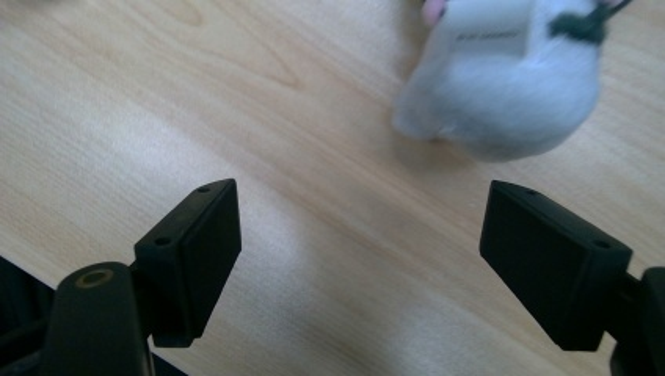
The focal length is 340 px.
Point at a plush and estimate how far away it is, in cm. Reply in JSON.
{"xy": [490, 99], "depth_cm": 8.7}
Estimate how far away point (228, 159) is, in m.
0.142
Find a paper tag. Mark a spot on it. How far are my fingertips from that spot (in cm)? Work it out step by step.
Where the fingertips would meet: pixel (358, 207), depth ≈ 11.2 cm
Paper tag: pixel (485, 24), depth ≈ 7.6 cm
Forward = object depth − fingertip depth = 7.6 − 11.2 = -3.6 cm
Right of the fingertips ≈ 2.6 cm
Down from the fingertips ≈ -4.3 cm
Total distance = √(forward² + right² + down²) = √((-3.6)² + 2.6² + (-4.3)²) = 6.2 cm
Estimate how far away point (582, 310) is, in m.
0.067
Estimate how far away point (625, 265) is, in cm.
6.3
